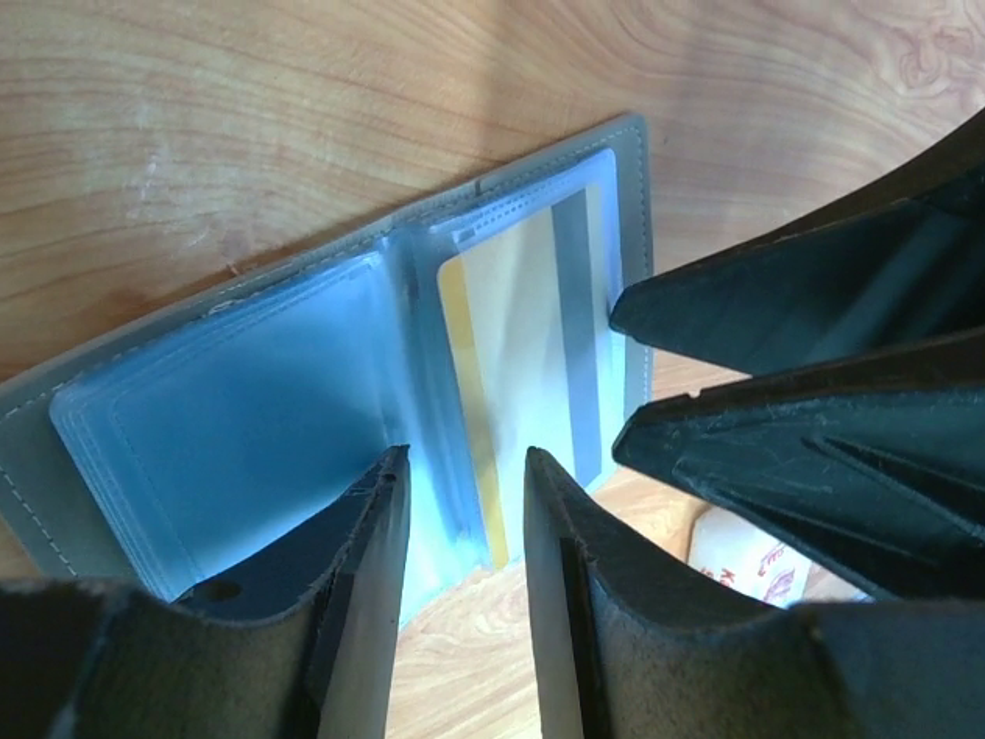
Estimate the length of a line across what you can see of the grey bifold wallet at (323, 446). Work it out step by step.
Physical size: about 13.3 cm
Edges: (38, 567), (607, 327)
Size in pixels = sqrt((607 - 38)^2 + (567 - 327)^2) = 618 px
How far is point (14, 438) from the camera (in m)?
0.102
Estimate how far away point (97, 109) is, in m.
0.096
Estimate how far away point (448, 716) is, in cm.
21.3
